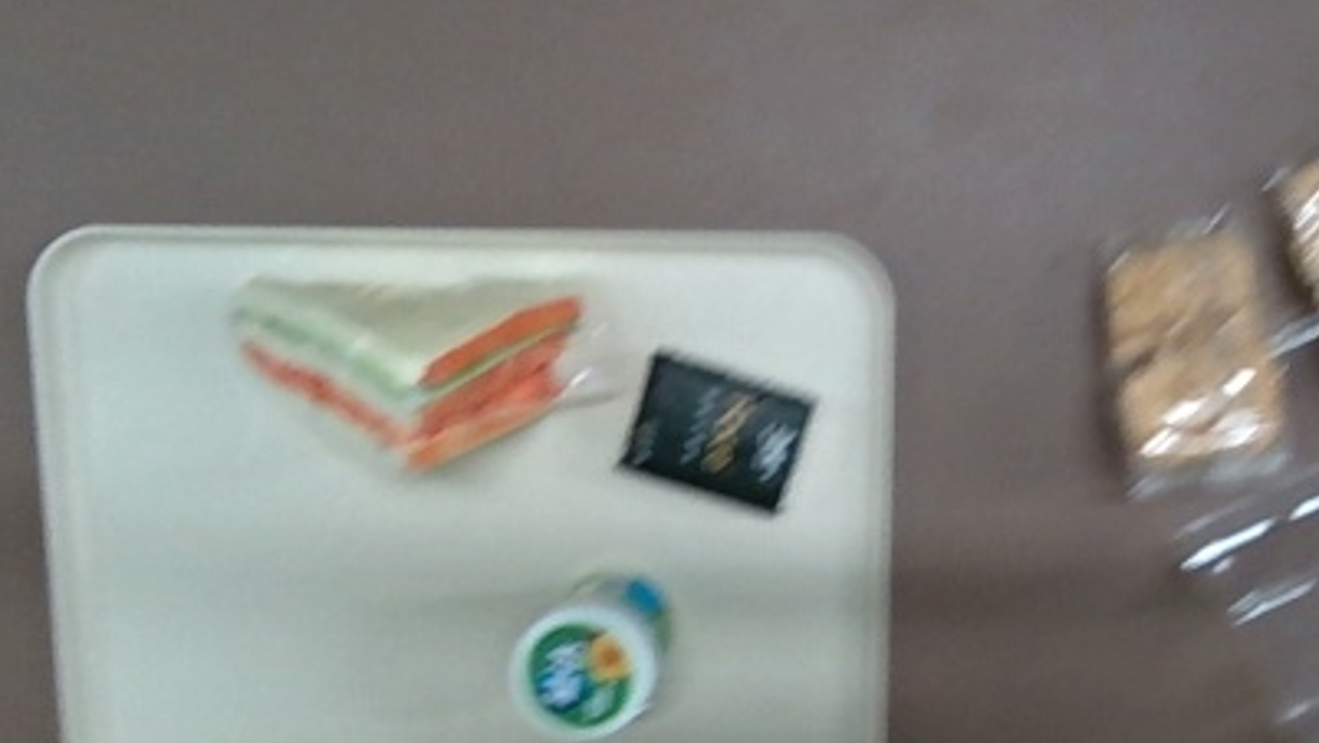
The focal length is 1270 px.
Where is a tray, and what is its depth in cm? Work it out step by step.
Position in the image: (205, 675)
Endpoints: (43, 516), (888, 531)
Apparent span = √((888 − 43)² + (531 − 516)²) = 845 px
Real span ≈ 38.7 cm
Distance = focal length × real span ÷ apparent span = 1270 × 38.7 ÷ 845 = 58.2 cm
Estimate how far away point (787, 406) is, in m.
0.539
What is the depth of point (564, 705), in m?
0.514
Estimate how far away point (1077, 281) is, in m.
0.558
